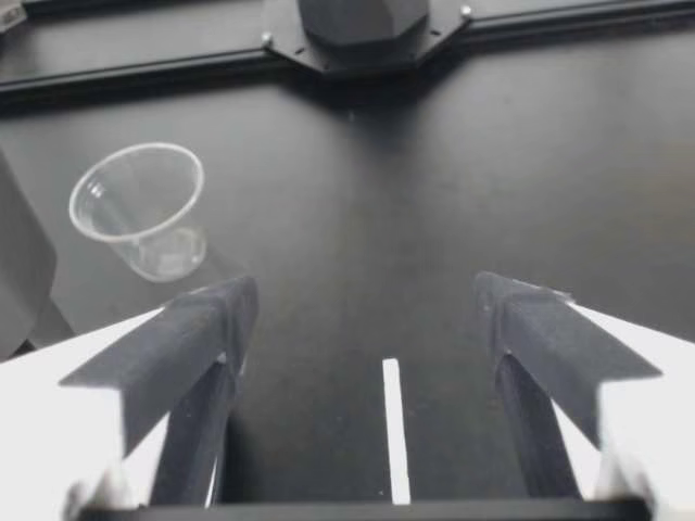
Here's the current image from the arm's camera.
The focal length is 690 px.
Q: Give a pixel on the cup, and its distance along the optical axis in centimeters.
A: (141, 213), 53.8 centimetres
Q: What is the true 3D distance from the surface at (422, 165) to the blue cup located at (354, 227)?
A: can't see any blue cup
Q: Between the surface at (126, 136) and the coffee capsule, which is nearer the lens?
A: not in frame
